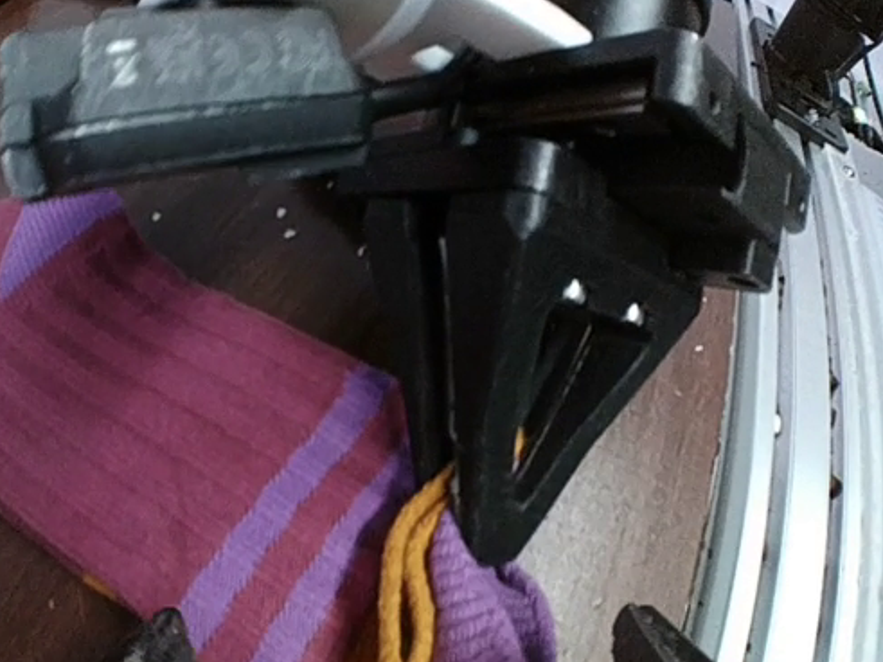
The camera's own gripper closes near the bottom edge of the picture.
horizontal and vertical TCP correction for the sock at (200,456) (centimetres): 4.9 left, then 0.3 up
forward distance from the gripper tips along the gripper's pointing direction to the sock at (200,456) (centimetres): 4.9
